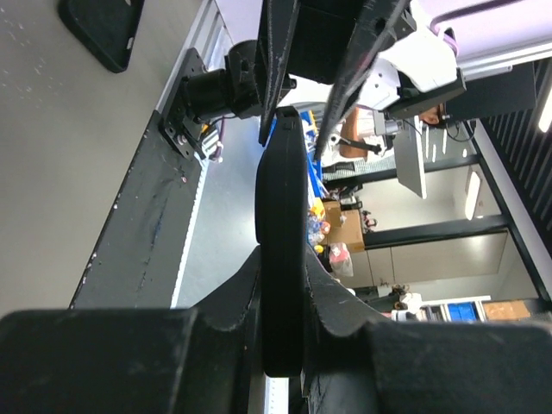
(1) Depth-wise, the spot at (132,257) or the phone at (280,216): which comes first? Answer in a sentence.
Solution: When the spot at (132,257) and the phone at (280,216) are compared by distance to the camera, the closer is the phone at (280,216).
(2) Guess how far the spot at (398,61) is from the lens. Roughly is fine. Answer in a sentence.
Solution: The estimated depth of the spot at (398,61) from the camera is 0.41 metres.
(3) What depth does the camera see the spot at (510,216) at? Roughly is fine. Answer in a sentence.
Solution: The spot at (510,216) lies at roughly 4.27 metres from the camera.
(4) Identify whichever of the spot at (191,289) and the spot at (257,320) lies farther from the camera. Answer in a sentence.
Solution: As for the spot at (191,289) and the spot at (257,320), the farther away is the spot at (191,289).
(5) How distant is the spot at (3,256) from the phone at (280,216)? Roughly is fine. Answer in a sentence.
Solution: The phone at (280,216) and the spot at (3,256) sit about 0.22 metres from each other.
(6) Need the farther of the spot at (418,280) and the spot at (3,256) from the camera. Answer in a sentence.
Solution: From the camera's viewpoint, the farther of the spot at (418,280) and the spot at (3,256) is the spot at (418,280).
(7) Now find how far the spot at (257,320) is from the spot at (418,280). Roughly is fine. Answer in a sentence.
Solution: The actual distance between the spot at (418,280) and the spot at (257,320) is close to 5.37 metres.
